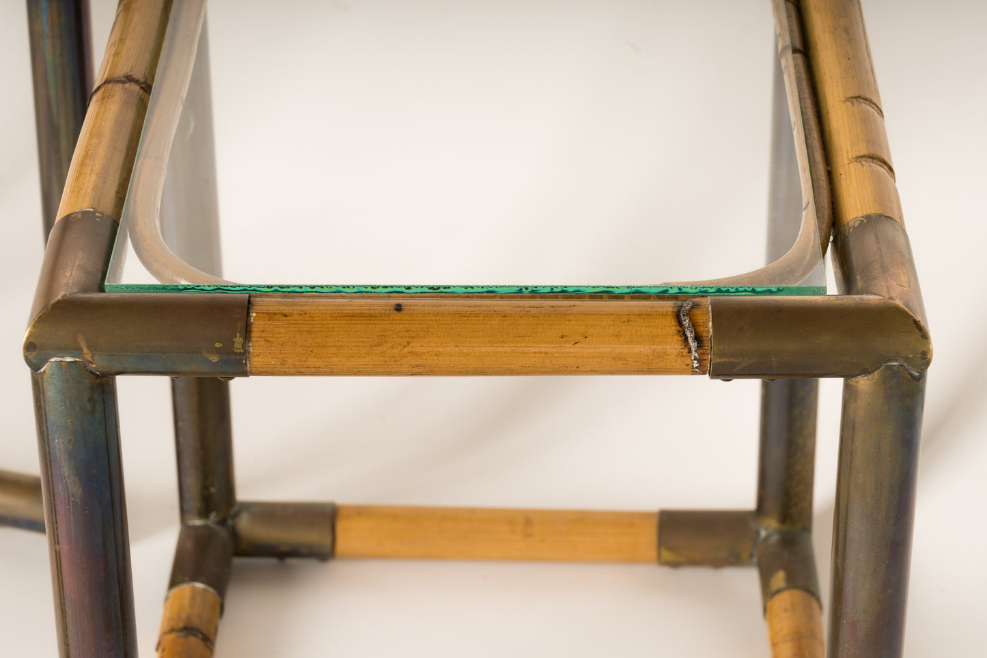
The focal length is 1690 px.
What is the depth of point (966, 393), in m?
1.106
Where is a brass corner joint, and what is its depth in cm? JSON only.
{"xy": [142, 334], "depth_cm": 63.2}
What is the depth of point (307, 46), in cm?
79.3
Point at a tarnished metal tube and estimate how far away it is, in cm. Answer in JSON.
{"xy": [787, 454], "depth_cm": 92.3}
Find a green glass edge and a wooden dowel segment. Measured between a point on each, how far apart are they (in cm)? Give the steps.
Green glass edge: at (494, 288), depth: about 65.5 cm
Wooden dowel segment: at (473, 334), depth: about 63.5 cm
Offset across the image: about 2.0 cm
Depth offset = 65.5 - 63.5 = 2.0 cm
Straight-line distance = sqrt(offset across the image^2 + depth offset^2) = sqrt(2.0^2 + 2.0^2) = 2.8 cm
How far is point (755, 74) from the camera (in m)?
0.754
